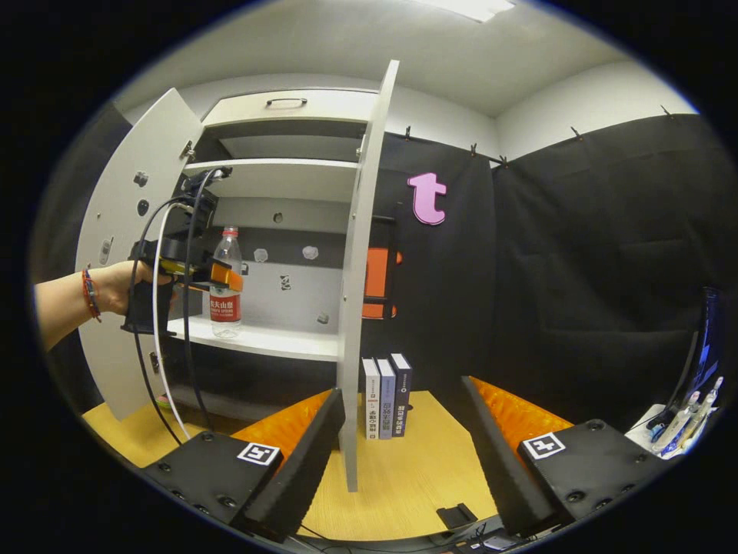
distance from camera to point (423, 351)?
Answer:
About 99.1 cm.
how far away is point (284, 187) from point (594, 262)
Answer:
About 113.6 cm.
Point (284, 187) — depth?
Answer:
About 65.8 cm.
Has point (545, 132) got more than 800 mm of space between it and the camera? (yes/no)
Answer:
Yes.
